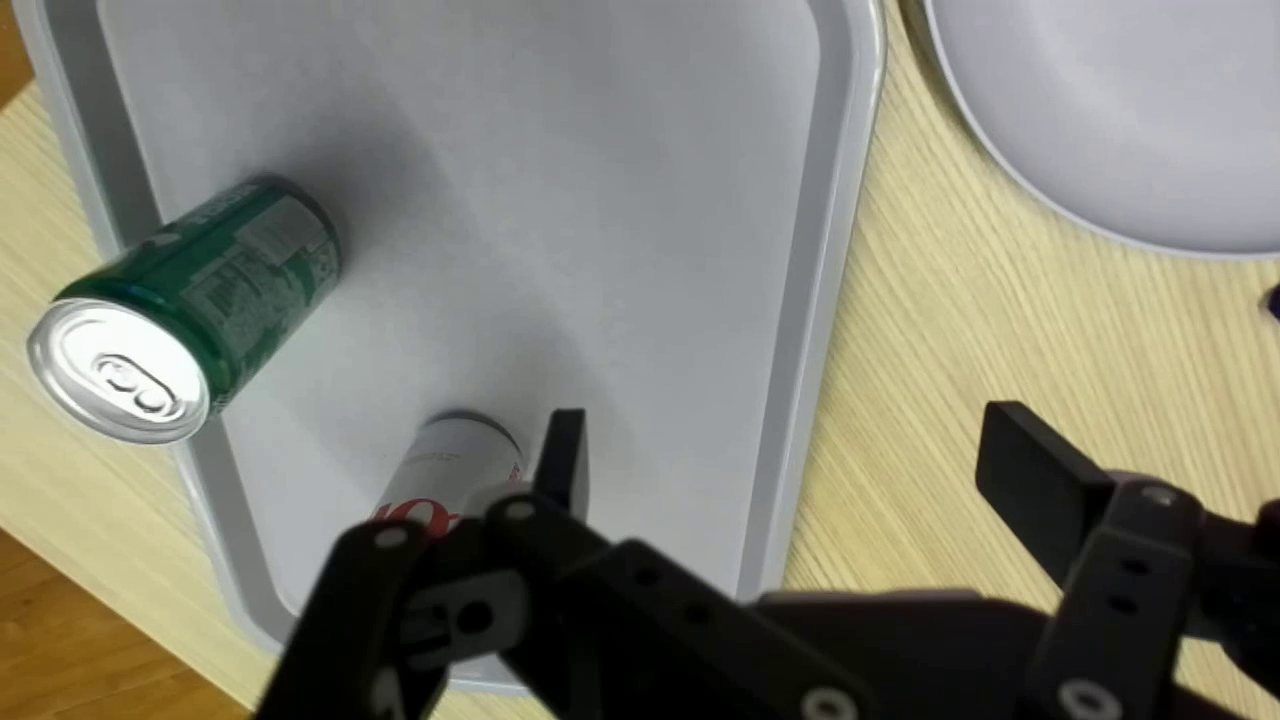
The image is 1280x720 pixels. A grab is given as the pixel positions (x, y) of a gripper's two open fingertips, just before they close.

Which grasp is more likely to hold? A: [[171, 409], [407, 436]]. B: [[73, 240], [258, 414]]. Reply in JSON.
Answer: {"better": "B", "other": "slips"}

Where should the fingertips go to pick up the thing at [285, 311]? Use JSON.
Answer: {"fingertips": [[81, 236], [268, 407]]}

